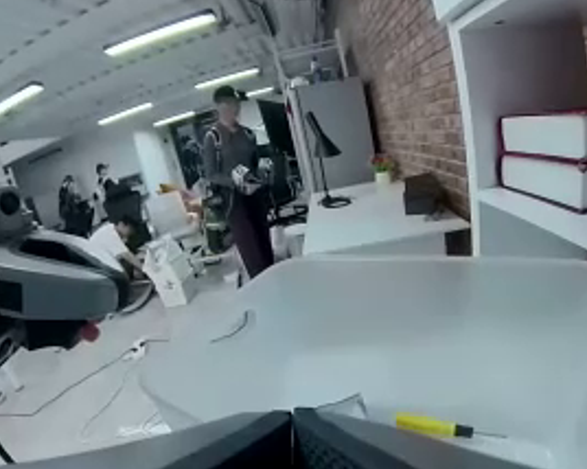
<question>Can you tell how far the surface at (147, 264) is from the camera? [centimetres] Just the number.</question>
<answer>270</answer>
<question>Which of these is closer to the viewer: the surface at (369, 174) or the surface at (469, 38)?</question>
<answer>surface at (469, 38)</answer>
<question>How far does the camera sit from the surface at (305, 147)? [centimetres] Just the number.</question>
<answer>247</answer>
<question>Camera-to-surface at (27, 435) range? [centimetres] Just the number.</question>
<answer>141</answer>
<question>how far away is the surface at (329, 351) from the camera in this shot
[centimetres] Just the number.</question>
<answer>43</answer>
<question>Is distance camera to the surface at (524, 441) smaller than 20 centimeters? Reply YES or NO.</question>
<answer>NO.</answer>
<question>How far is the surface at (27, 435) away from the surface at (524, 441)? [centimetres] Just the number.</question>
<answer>231</answer>
